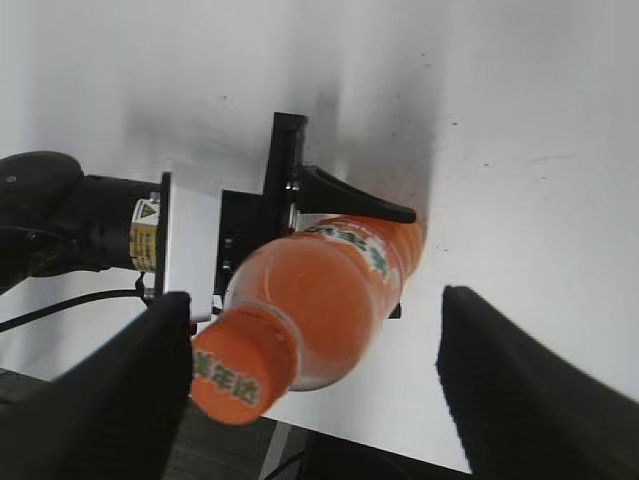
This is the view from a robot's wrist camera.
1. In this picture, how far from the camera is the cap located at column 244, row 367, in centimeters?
13.3 centimeters
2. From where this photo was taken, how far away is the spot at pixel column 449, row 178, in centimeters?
34.6 centimeters
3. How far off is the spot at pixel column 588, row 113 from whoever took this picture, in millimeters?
311 millimeters
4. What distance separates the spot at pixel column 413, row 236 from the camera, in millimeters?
318 millimeters
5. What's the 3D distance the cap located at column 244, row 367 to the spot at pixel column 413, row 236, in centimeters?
20.4 centimeters
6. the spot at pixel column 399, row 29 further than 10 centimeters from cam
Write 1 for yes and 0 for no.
1
